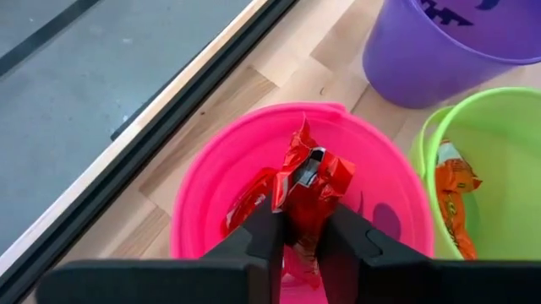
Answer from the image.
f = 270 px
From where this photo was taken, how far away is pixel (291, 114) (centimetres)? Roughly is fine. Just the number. 17
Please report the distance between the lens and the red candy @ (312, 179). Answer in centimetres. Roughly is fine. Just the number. 8
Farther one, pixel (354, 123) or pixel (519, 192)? pixel (519, 192)
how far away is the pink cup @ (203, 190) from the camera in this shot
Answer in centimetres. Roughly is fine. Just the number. 18
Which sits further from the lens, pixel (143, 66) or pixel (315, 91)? pixel (143, 66)
